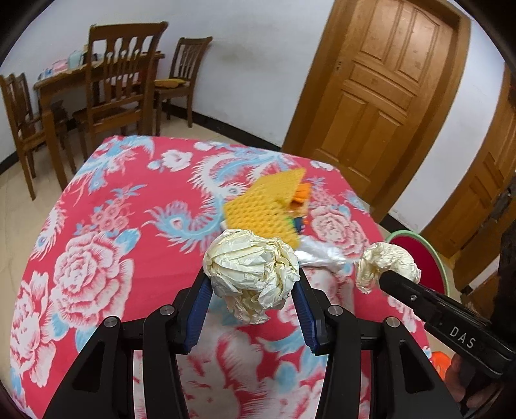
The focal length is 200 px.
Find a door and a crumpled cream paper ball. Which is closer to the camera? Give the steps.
Door: pixel (381, 93), depth ≈ 101.9 cm
Crumpled cream paper ball: pixel (252, 271), depth ≈ 9.2 cm
Comparison: 9.2 < 101.9
Closer to the camera: crumpled cream paper ball
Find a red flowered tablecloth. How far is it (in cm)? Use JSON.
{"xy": [97, 258], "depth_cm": 16.8}
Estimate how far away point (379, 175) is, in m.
1.368
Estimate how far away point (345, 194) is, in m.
0.400
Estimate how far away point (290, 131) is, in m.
1.381
